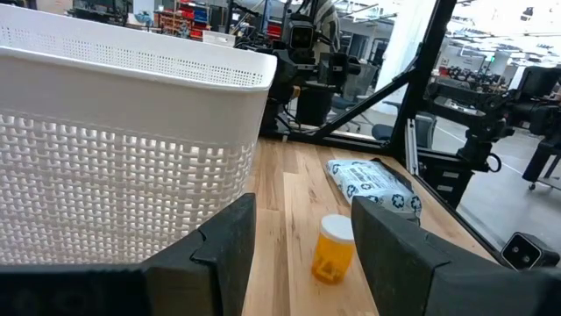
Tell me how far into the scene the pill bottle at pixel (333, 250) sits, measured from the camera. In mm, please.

The pill bottle at pixel (333, 250) is at a depth of 300 mm.

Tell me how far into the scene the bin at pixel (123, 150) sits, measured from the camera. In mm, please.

The bin at pixel (123, 150) is at a depth of 115 mm.

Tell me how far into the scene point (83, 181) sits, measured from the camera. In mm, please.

Point (83, 181) is at a depth of 121 mm.

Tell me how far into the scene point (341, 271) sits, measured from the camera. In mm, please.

Point (341, 271) is at a depth of 314 mm.

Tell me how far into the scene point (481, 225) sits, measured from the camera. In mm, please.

Point (481, 225) is at a depth of 2330 mm.

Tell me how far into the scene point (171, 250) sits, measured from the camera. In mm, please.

Point (171, 250) is at a depth of 65 mm.

